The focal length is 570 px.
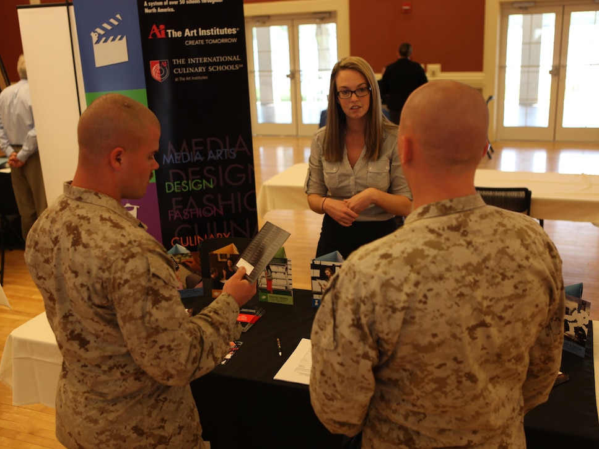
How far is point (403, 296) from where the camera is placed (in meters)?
1.06

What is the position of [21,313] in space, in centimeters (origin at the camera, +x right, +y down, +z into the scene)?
(-213, 68, 429)

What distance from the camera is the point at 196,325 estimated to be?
144 centimetres

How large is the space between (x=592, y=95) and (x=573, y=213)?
6.53m

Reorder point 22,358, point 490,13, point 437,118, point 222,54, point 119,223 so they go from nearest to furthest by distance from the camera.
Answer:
point 437,118 < point 119,223 < point 22,358 < point 222,54 < point 490,13

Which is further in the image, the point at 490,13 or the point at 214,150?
the point at 490,13

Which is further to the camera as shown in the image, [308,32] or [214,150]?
[308,32]

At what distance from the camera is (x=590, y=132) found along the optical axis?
31.1ft

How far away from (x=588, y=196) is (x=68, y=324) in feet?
11.8

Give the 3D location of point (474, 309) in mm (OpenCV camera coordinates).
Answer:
(334, 163, 1086)

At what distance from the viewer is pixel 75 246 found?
132 cm

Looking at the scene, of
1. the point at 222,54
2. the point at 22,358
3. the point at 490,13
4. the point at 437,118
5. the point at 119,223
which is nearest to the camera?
the point at 437,118

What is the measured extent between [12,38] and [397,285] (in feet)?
44.2

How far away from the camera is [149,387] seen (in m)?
1.48

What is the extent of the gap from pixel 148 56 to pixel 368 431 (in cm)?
220

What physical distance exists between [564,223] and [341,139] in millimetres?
4099

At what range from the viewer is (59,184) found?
3.42 metres

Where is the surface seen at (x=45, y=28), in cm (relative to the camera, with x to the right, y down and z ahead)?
(-139, -108, 307)

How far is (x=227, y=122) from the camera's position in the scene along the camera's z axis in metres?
2.99

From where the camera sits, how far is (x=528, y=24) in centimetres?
937

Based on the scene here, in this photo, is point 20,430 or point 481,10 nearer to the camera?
point 20,430

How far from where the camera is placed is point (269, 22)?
10.9 metres

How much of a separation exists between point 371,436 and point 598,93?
31.9 ft
